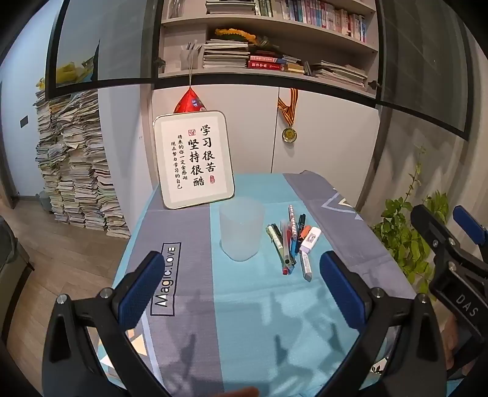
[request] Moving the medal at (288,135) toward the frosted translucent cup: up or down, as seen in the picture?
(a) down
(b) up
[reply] (a) down
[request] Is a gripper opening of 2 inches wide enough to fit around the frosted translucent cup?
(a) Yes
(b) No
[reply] (b) No
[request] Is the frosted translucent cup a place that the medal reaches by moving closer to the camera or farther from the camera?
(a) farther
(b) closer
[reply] (b) closer
